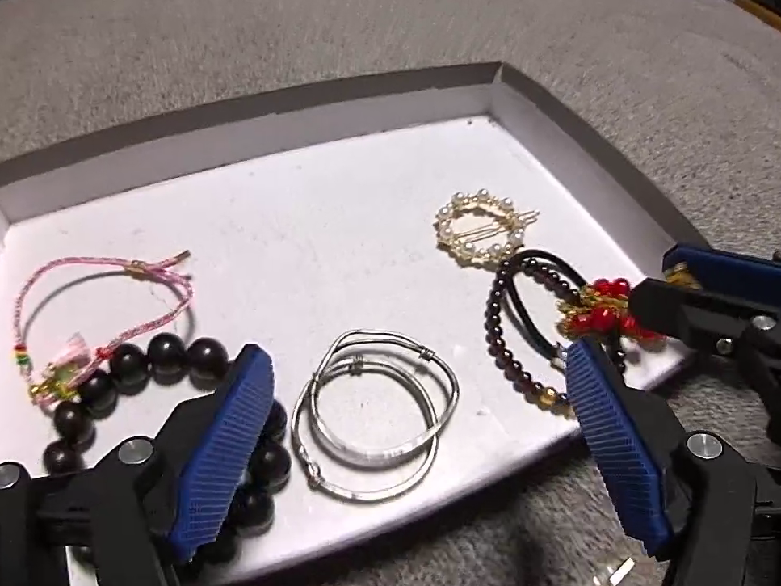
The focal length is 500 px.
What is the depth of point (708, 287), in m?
0.16
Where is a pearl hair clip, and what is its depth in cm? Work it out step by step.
Location: (459, 244)
Endpoints: (439, 210), (519, 248)
Size in the image = √((519 - 439)² + (248 - 210)²) = 89 px
True size ≈ 3.9 cm
Depth = focal length × true size / size in the image = 500 × 3.9 / 89 = 21.9 cm
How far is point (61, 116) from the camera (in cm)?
26.4
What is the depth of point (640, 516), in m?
0.07
